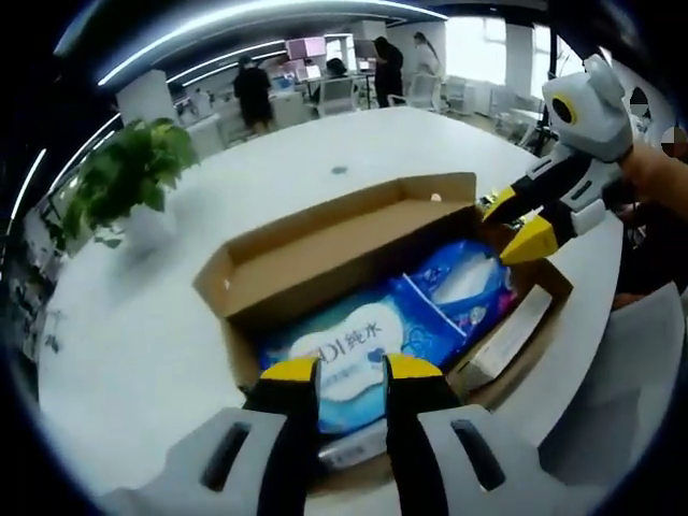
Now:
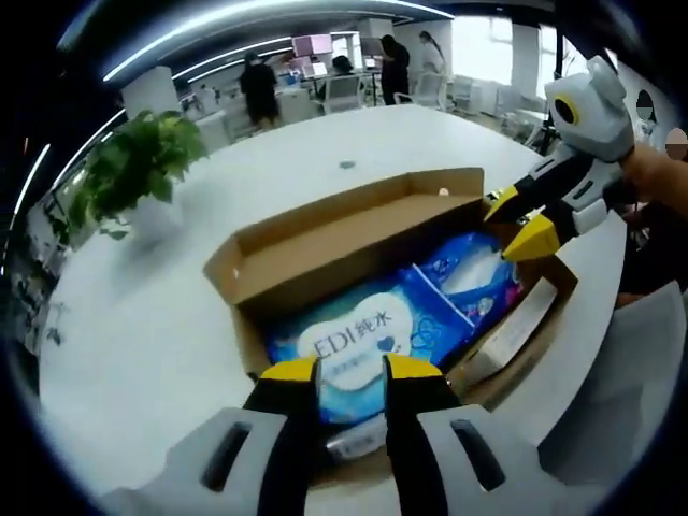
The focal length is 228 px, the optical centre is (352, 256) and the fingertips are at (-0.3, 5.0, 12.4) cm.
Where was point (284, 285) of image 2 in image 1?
[275, 296]
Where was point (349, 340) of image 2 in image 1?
[340, 351]
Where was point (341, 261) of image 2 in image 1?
[334, 271]
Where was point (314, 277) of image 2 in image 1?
[307, 287]
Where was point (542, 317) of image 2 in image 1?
[537, 323]
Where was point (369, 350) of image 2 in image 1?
[359, 362]
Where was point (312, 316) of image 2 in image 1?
[304, 327]
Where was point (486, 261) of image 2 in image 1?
[479, 268]
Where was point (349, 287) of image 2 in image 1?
[341, 297]
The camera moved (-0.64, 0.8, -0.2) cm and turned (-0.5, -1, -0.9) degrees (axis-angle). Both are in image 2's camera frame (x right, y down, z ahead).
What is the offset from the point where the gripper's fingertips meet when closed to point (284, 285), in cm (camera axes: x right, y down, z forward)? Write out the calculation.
Same point in image 1: (275, 296)
Lens distortion: small
With the camera's turn undone = (275, 296) rotated by (0.5, 1, 0.9) degrees = (279, 293)
Disparity in y = 293 − 285 = 8 px, too small to triangulate
Estimated depth ≈ 17.8 cm
Right of the camera ≈ -5.5 cm
Down from the camera ≈ 2.4 cm
From the fingertips = (right, down, depth) − fingertips = (-5.5, 2.4, 17.8) − (-0.3, 5.0, 12.4) = (-5.2, -2.6, 5.4) cm
Between the fingers? no
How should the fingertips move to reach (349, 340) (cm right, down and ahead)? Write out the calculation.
Same point in image 1: (340, 351)
Lens distortion: small
With the camera's turn undone = (340, 351) rotated by (0.5, 1, 0.9) degrees = (343, 348)
Disparity in y = 348 − 340 = 8 px, too small to triangulate
Estimated depth ≈ 19.1 cm
Right of the camera ≈ -0.2 cm
Down from the camera ≈ 7.4 cm
From the fingertips = (right, down, depth) − fingertips = (-0.2, 7.4, 19.1) − (-0.3, 5.0, 12.4) = (0.1, 2.4, 6.7) cm
Between the fingers? no
